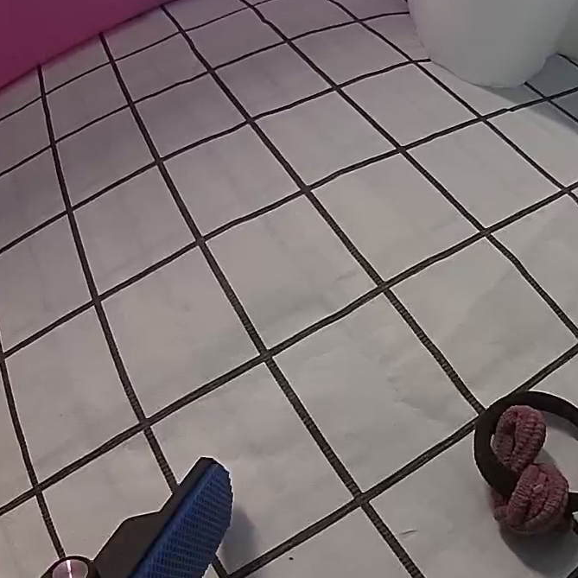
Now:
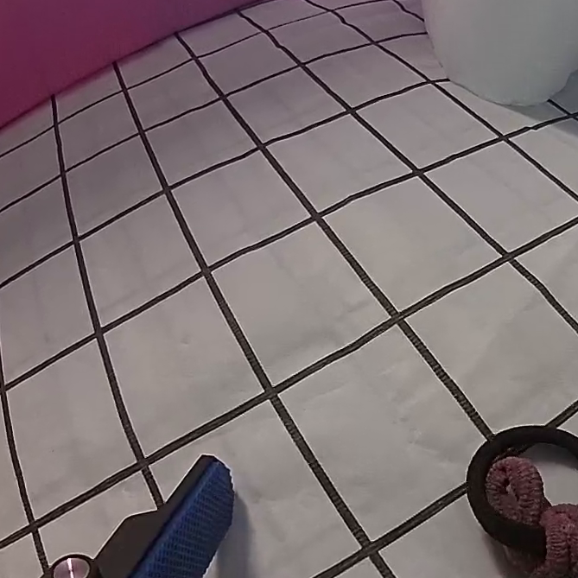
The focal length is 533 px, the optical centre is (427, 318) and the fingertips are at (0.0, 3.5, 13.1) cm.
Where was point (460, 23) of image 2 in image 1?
[445, 9]
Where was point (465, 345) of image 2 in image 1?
[446, 312]
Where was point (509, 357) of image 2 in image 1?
[486, 324]
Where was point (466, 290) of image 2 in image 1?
[447, 262]
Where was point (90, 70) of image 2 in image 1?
[76, 41]
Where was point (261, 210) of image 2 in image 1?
[252, 182]
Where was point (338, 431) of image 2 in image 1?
[330, 391]
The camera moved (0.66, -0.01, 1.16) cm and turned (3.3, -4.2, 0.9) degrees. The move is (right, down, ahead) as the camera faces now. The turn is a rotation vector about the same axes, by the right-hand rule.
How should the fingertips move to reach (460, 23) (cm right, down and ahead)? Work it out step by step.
In image 1: (445, 9)
Lens distortion: too large to triangulate
Depth by eye ≈ 19.6 cm
Right of the camera ≈ 1.3 cm
Down from the camera ≈ -12.2 cm
From the fingertips = (right, down, depth) - fingertips = (1.3, -12.2, 19.6) - (0.0, 3.5, 13.1) = (1.3, -15.7, 6.5) cm
Between the fingers? no
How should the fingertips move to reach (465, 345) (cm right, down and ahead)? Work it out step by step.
In image 1: (446, 312)
Lens distortion: small
With the camera's turn undone = (446, 312) rotated by (-3.3, 4.2, -0.9) degrees = (485, 342)
Disparity in x = 485 - 465 = 20 px
Pixels from centre = 485 - 427 = 58 px
Depth = (focal length · move right - pixels from centre · move ahead) / disparity = (533 · 0.66 - 58 · 1.16) / 20 = (351.78 - 67.28) / 20 = 284.5 / 20 = 14.2 cm
Right of the camera = (x - centre x) · depth / focal length = (465 - 427) · 14.2 / 533 = 1.0 cm
Down from the camera = (y - centre y) · depth / focal length = (345 - 318) · 14.2 / 533 = 0.7 cm
From the fingertips = (right, down, depth) - fingertips = (1.0, 0.7, 14.2) - (0.0, 3.5, 13.1) = (1.0, -2.8, 1.1) cm
Between the fingers? no
